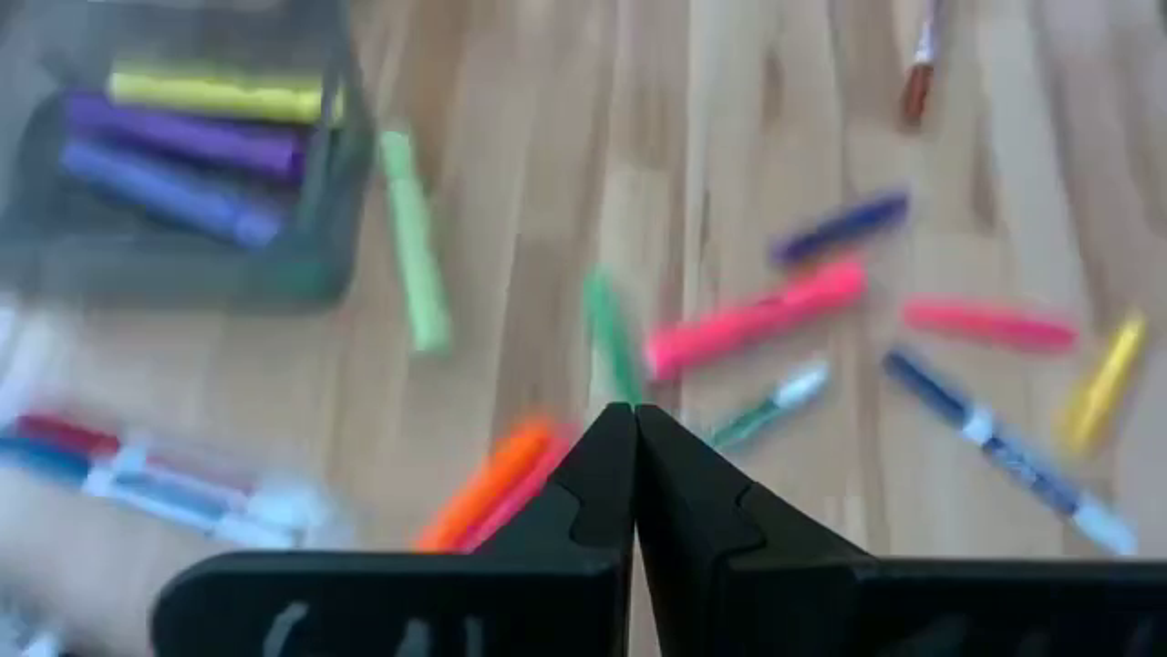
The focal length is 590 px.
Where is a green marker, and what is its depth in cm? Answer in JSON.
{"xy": [407, 198], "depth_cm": 28.8}
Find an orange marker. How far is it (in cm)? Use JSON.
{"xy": [513, 462], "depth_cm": 25.8}
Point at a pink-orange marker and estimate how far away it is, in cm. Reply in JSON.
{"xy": [690, 344], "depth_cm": 28.0}
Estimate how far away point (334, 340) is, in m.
0.277
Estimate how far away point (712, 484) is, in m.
0.074
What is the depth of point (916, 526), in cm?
27.1
